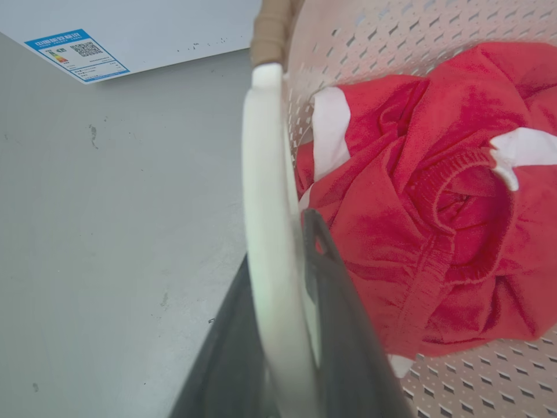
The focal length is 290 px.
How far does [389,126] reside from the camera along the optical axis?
0.656ft

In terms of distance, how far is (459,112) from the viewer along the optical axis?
18.0 cm

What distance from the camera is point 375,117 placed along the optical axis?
0.694 ft

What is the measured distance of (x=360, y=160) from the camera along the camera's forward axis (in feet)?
0.663

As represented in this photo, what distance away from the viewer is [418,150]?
180 millimetres
